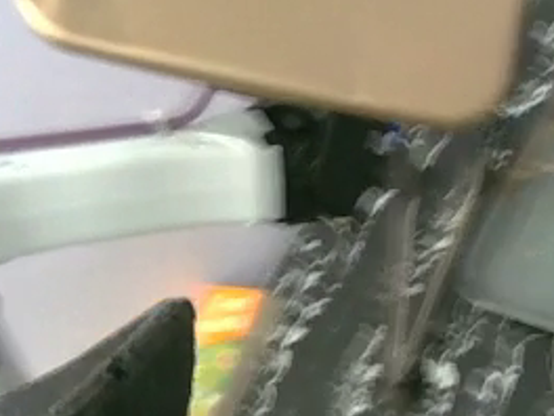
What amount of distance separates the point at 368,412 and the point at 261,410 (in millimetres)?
152

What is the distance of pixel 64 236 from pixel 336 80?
0.713 ft

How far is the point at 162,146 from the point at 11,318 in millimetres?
492

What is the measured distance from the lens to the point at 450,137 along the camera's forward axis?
789 millimetres

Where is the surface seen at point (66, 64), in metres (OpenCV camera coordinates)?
(-0.209, -0.144, 0.851)

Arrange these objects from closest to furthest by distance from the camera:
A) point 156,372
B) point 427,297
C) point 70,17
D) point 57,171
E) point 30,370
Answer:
point 156,372, point 70,17, point 57,171, point 427,297, point 30,370

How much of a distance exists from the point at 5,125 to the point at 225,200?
450 millimetres

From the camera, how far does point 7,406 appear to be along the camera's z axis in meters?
0.098

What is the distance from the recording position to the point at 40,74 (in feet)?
2.769

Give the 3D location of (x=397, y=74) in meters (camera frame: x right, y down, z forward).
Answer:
(0.044, -0.049, 0.297)

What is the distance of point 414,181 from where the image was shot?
79.6 cm

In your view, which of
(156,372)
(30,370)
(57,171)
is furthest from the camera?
(30,370)

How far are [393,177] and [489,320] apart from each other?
241mm

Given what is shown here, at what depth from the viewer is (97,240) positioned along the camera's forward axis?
46.2 cm

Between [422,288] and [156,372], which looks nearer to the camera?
[156,372]

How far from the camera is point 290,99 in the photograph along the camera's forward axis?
30.1 centimetres

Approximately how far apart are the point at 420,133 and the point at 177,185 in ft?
1.420

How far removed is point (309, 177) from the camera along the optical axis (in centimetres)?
46.2

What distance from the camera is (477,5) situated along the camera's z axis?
29.9 cm

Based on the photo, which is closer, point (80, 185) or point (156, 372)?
point (156, 372)

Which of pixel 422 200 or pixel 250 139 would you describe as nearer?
pixel 250 139

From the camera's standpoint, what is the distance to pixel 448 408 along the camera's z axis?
60.9 cm

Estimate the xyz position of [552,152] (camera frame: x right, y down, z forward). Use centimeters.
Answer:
(22.6, -4.6, 65.5)
